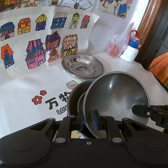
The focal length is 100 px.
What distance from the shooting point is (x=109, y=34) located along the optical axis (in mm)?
481

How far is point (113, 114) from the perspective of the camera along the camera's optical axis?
0.580 ft

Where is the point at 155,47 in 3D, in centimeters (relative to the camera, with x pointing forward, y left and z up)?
(61.1, -59.6, 32.5)

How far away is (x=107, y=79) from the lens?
0.549 feet

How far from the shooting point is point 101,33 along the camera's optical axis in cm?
43.6

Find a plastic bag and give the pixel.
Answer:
(116, 46)

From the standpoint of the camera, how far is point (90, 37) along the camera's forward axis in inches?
16.39

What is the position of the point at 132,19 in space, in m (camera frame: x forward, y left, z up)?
(0.488, -0.321, 0.446)

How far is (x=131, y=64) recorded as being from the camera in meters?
0.534

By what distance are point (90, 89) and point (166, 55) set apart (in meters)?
0.818

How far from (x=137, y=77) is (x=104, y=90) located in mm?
367

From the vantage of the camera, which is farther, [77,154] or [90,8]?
[90,8]

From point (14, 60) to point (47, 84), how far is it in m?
0.146

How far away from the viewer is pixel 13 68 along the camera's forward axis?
266 millimetres

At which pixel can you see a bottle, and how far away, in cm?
(131, 51), 48.9 cm

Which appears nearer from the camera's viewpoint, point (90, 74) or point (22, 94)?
point (22, 94)

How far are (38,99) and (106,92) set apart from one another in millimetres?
198

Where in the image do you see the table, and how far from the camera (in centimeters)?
(133, 67), 51.3 centimeters

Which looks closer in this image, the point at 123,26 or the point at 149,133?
the point at 149,133

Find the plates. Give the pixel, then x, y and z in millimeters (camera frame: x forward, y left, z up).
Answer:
(82,66), at (398, 5, 75)

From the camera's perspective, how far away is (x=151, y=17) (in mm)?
378
